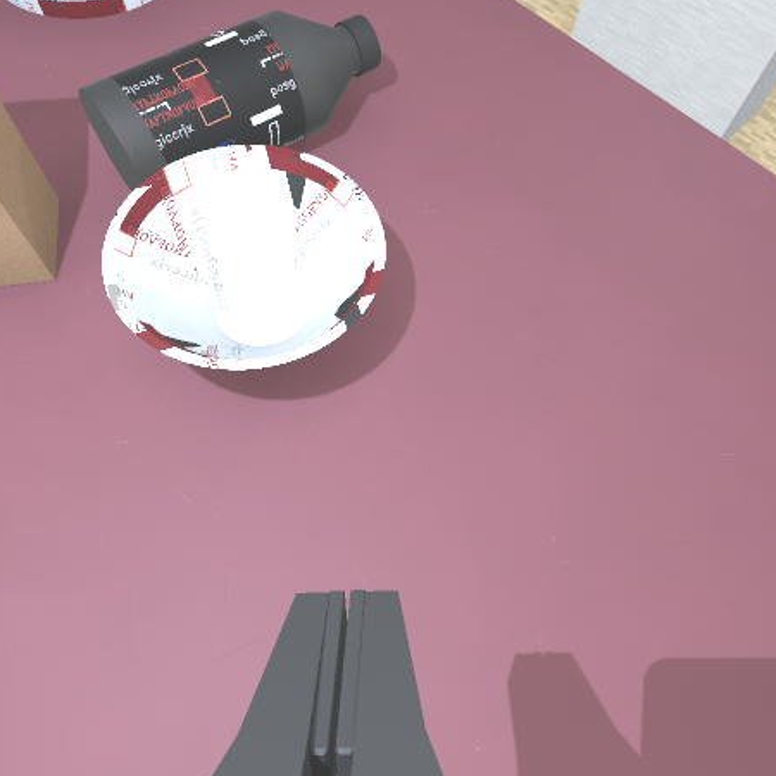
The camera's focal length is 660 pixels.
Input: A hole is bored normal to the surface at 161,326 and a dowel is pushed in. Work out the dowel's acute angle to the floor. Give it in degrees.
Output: 34
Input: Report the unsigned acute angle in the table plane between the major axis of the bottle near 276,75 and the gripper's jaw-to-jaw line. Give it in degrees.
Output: 37
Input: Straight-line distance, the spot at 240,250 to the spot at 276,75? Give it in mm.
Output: 92
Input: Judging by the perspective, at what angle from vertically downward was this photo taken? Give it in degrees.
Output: 26
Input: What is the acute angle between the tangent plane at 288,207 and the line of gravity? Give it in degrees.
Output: 36
